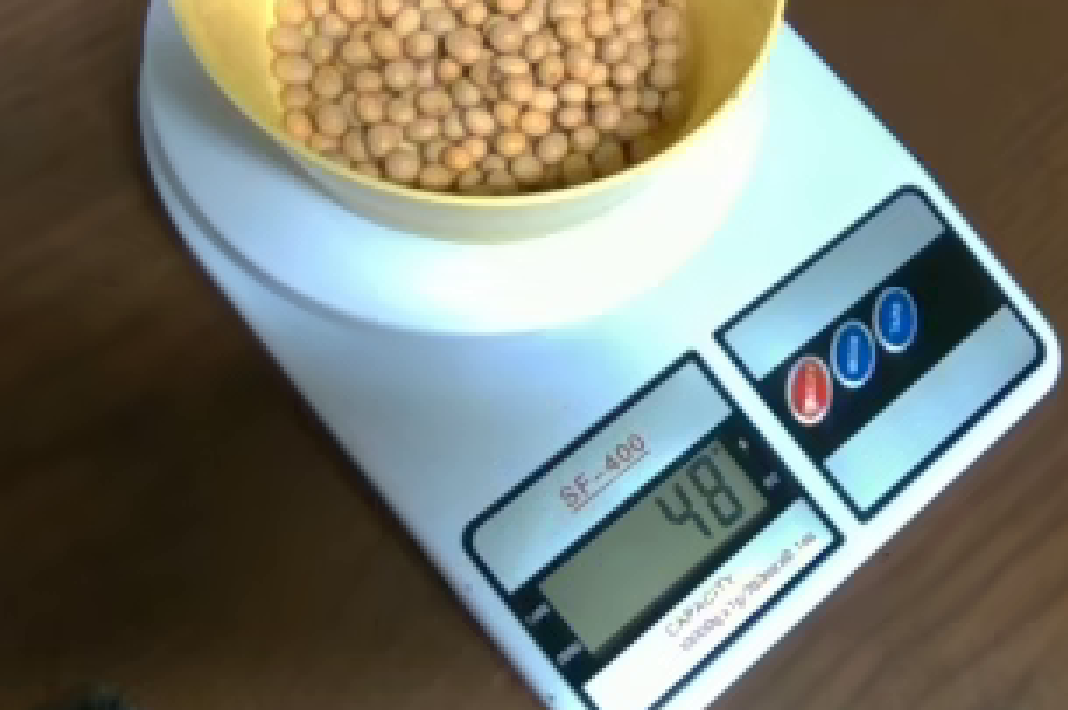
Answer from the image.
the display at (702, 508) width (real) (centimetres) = 1.9
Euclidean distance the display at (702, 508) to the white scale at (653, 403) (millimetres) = 26
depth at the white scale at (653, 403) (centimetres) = 25.7
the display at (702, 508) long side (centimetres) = 5.1
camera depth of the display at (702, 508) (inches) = 10.0
